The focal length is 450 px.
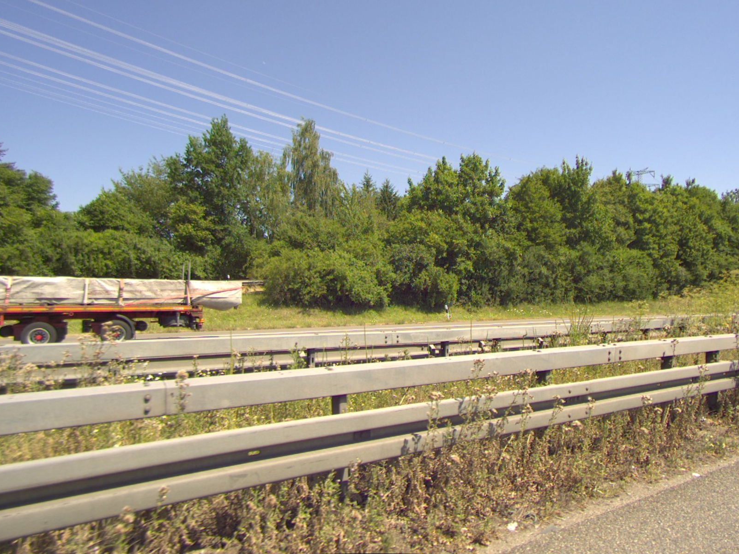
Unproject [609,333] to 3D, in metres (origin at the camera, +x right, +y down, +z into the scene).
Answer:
(4.24, 0.95, 7.95)

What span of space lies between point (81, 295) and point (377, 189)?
174 ft

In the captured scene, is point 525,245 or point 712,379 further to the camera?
point 525,245

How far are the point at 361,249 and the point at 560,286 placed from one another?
1856cm

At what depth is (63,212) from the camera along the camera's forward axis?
38.9 meters

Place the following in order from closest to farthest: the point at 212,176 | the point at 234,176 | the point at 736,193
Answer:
the point at 212,176
the point at 234,176
the point at 736,193

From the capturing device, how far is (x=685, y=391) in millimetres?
4129

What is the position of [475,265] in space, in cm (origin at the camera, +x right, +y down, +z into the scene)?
(805, -85, 3450)

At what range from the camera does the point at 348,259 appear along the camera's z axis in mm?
30020

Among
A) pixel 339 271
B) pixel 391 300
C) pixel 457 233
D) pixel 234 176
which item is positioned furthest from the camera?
pixel 234 176

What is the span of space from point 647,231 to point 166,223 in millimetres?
51049

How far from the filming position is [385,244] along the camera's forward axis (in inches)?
1335

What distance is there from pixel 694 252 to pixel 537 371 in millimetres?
59486

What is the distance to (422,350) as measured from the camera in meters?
6.53

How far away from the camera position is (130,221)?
41902 mm

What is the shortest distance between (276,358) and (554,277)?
124 feet

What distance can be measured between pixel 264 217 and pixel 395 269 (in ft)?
75.6

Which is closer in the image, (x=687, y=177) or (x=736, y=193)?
(x=687, y=177)

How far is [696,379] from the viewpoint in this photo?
435 centimetres

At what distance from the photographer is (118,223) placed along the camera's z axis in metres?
41.1

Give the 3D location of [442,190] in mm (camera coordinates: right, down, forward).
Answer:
(6006, -6784, 37175)

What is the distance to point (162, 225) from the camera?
162ft

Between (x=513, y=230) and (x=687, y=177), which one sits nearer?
(x=513, y=230)
